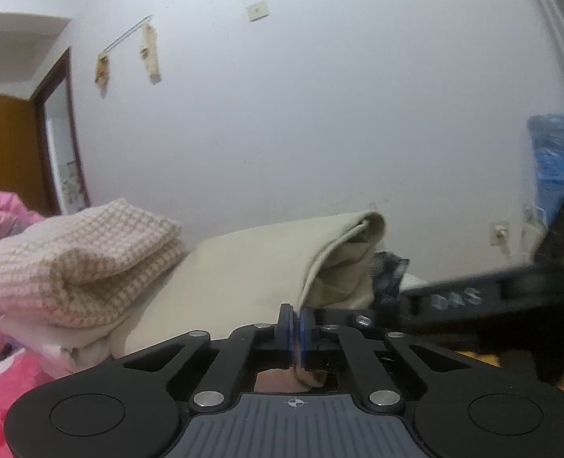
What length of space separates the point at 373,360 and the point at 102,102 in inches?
76.41

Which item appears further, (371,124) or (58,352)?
(371,124)

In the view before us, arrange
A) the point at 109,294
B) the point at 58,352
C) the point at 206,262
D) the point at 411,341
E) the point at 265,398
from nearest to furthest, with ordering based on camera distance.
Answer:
the point at 265,398, the point at 411,341, the point at 58,352, the point at 109,294, the point at 206,262

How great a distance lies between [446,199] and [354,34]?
701 mm

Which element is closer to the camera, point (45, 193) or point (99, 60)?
point (99, 60)

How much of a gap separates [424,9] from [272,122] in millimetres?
756

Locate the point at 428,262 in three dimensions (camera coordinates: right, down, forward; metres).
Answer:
(0.568, 0.128, 1.052)

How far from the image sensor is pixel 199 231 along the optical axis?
54.65 inches

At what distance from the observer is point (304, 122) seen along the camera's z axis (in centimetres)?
107.8

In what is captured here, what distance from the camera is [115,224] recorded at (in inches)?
13.76

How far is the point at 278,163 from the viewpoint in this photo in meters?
1.161

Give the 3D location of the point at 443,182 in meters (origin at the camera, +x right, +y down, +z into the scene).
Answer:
(0.578, -0.173, 0.954)

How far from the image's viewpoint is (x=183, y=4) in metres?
1.103

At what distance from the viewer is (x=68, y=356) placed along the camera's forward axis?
21.6 centimetres

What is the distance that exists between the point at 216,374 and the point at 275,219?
1.161m

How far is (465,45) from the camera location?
76.7cm

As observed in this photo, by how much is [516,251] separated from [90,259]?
1.278 m

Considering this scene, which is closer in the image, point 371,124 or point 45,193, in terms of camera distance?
point 371,124

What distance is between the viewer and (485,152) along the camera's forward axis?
86.2 centimetres

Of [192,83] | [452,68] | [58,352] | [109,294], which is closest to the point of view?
[58,352]

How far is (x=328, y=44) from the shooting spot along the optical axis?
958mm

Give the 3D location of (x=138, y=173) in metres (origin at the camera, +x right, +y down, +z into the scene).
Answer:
(-0.765, -0.301, 1.446)

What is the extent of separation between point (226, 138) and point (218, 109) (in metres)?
0.135
